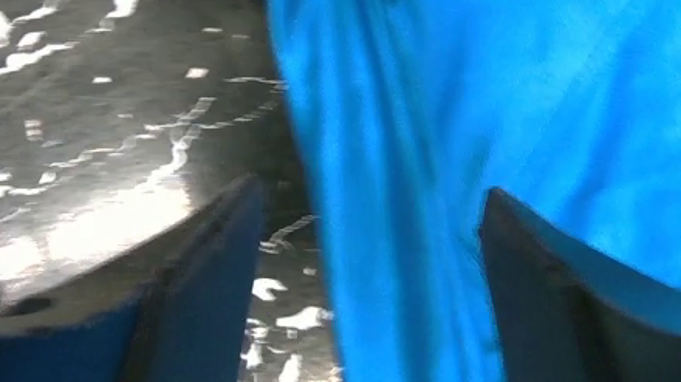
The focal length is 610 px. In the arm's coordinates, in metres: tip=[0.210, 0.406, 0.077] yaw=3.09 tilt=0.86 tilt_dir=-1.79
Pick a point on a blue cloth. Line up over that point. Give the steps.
Blue cloth: pixel (624, 51)
Where the gripper would land: (335, 174)
Error right in the picture ≈ 0.109 m
Error up in the picture ≈ 0.042 m
Picture right, in the arm's axes = (cos(yaw), sin(yaw)) = (cos(3.09), sin(3.09)) = (-0.999, 0.052)
Picture up, in the arm's axes = (-sin(yaw), cos(yaw)) = (-0.052, -0.999)
Move = error right × picture right + error up × picture up = 0.109 × (-0.999, 0.052) + 0.042 × (-0.052, -0.999) = (-0.111, -0.036) m
Goal = tip + move = (0.210, 0.406) + (-0.111, -0.036) = (0.099, 0.370) m
Length of the move = √((-0.111)² + (-0.036)²) = 0.117 m
Already lined up (within 0.02 m)? 0.117 ≥ 0.02, so no
